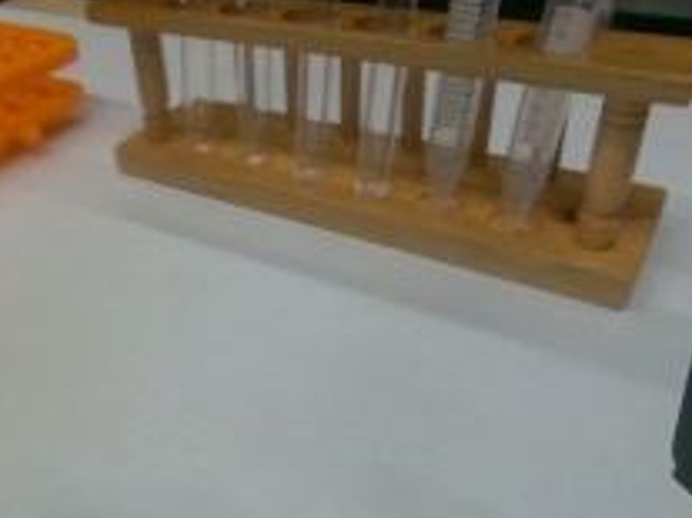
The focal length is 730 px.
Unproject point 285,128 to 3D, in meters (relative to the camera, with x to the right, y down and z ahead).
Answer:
(-0.031, -0.064, 0.361)

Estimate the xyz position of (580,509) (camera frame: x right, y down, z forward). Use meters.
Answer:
(0.062, 0.068, 0.204)

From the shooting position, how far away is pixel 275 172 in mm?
330

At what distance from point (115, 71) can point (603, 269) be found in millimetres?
344

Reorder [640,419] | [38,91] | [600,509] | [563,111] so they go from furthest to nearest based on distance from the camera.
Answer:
[38,91] > [563,111] > [640,419] > [600,509]

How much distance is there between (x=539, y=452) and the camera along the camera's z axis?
22.0cm

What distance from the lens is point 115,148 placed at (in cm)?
35.3

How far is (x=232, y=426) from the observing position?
0.743 ft

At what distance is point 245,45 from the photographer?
28.5 centimetres

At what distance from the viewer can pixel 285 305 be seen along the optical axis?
0.275 meters

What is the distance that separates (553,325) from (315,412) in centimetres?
9.2

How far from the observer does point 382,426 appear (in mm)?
227

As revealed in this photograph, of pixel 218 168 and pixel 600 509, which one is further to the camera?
pixel 218 168

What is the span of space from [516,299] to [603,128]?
66mm

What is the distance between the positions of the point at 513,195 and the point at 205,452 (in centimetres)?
15.1

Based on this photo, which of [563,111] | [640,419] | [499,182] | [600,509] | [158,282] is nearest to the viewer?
[600,509]

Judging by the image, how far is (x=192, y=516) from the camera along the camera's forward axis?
19.9 cm

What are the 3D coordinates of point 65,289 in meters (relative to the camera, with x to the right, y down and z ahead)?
(-0.115, 0.012, 0.284)

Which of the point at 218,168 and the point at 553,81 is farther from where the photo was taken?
the point at 218,168

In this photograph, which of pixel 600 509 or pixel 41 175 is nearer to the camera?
pixel 600 509

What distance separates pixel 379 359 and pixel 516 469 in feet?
0.192

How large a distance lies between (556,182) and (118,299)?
0.186m

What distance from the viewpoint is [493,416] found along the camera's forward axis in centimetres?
23.1
